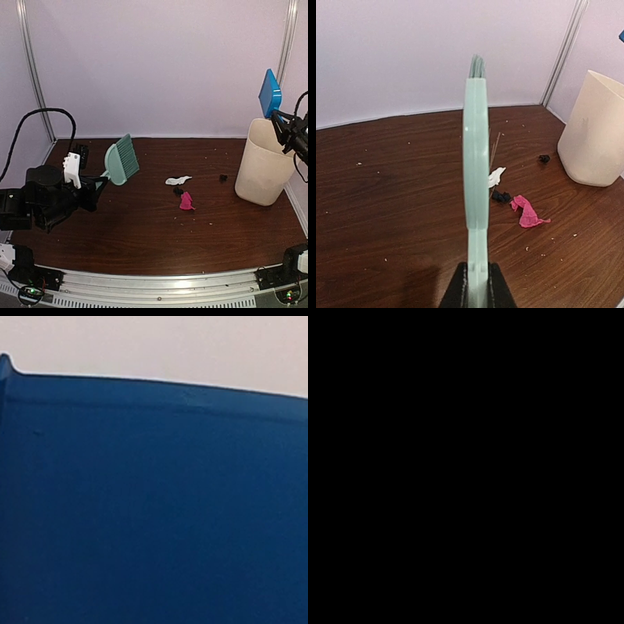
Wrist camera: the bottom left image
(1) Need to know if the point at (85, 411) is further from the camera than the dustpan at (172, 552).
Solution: yes
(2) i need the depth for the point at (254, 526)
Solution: ~131 mm
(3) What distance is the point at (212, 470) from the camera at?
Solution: ~140 mm
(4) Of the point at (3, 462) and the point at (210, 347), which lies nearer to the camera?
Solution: the point at (3, 462)
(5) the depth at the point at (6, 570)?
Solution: ~119 mm
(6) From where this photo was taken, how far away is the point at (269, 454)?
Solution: ~144 mm
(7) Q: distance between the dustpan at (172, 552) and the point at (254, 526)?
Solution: ~25 mm
